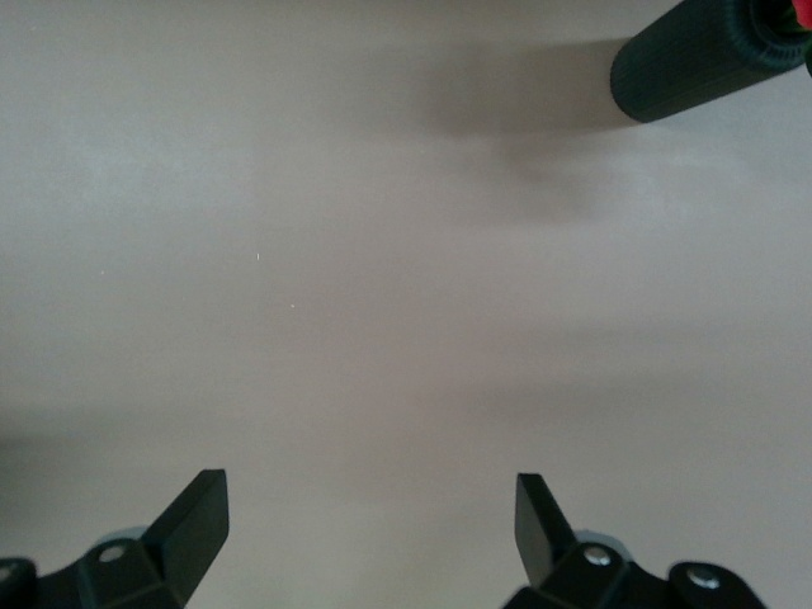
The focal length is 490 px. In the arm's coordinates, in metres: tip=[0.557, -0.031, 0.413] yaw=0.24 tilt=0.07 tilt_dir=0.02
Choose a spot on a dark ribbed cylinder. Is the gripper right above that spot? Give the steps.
Dark ribbed cylinder: at (708, 50)
Where the gripper would land: (372, 311)
Gap right in the image ≈ 0.283 m
Gap up in the image ≈ 0.234 m
Image right, in the arm's axes = (cos(yaw), sin(yaw)) = (cos(0.24), sin(0.24)) = (0.971, 0.238)
Image up, in the arm's axes = (-sin(yaw), cos(yaw)) = (-0.238, 0.971)
Move = gap right × image right + gap up × image up = 0.283 × (0.971, 0.238) + 0.234 × (-0.238, 0.971) = (0.219, 0.295) m
Target = tip + move = (0.557, -0.031) + (0.219, 0.295) = (0.776, 0.264) m
Distance to move = √(0.219² + 0.295²) = 0.367 m
Lined up (within 0.02 m)? 0.367 ≥ 0.02, so no
